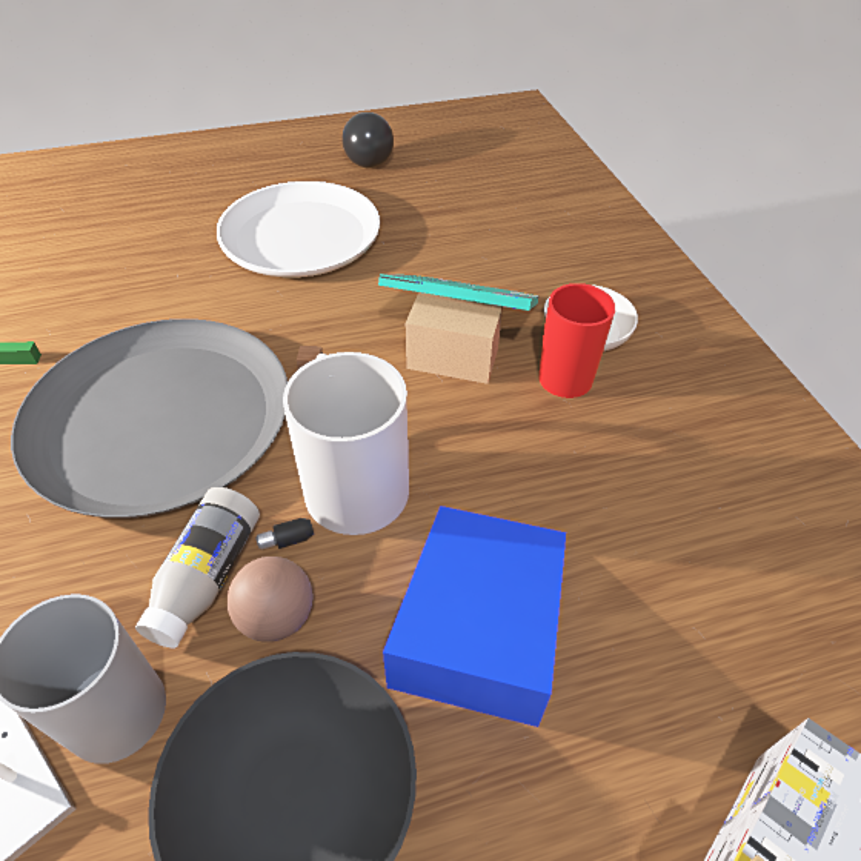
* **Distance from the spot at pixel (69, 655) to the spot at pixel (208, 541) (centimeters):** 10.7
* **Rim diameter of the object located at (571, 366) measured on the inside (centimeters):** 5.1
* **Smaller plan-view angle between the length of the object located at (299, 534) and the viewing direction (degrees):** 69
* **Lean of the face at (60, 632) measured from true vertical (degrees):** 1
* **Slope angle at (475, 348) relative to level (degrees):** 90
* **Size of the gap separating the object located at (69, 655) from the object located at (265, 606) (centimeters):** 5.5
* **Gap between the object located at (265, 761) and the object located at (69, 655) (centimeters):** 2.6
